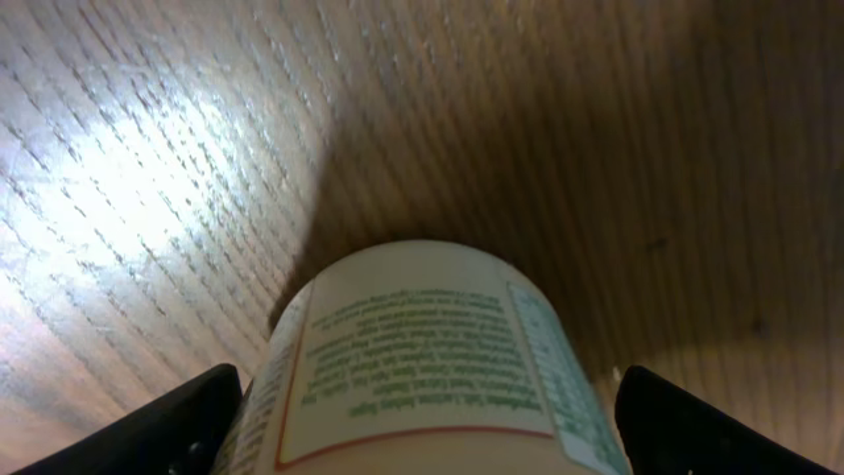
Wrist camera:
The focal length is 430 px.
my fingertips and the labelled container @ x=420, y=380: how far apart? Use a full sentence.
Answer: The labelled container @ x=420, y=380 lies roughly 1.5 inches from the fingertips.
